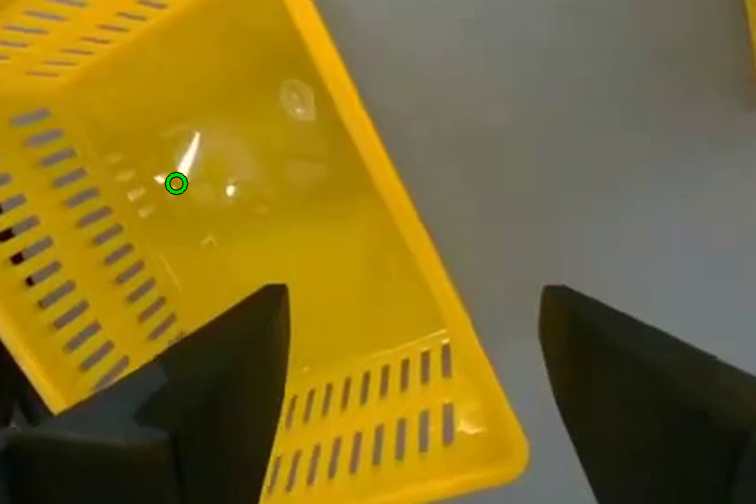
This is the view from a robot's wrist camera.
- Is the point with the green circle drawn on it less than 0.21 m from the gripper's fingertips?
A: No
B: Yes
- B
